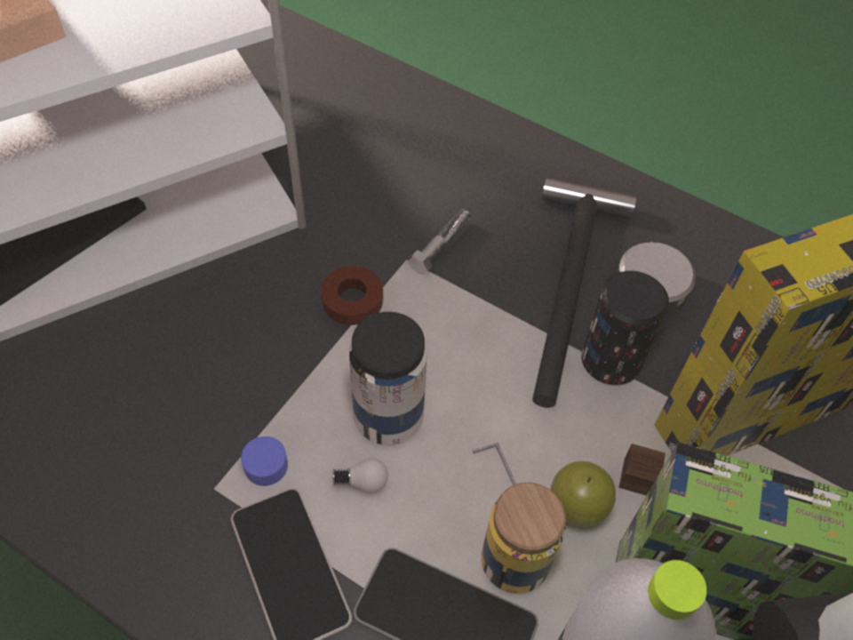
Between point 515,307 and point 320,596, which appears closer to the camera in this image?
point 320,596

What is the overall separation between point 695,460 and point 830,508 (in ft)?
0.328

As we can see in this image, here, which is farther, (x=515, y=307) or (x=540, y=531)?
(x=515, y=307)

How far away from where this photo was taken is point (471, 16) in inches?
101.22

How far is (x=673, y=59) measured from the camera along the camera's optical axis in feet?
8.177

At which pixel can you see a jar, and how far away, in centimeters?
(388, 377), 79.1 centimeters

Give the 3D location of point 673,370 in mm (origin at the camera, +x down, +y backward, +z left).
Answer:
(54, -963, -268)

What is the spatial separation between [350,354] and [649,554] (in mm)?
310

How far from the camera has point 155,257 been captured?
1010 mm

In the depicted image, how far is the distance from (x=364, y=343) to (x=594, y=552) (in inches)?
11.69

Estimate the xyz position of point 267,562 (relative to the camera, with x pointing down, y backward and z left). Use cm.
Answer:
(22.3, -82.1, 14.6)

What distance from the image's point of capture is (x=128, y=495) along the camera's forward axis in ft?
2.829

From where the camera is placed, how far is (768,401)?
0.814 metres

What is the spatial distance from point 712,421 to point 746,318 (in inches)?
5.39

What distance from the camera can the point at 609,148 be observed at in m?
2.284

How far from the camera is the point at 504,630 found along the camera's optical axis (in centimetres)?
79.3

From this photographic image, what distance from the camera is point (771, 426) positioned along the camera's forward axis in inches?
34.76

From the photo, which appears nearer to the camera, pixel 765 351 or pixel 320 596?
pixel 765 351

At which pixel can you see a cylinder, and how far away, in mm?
(264, 460), 862 mm
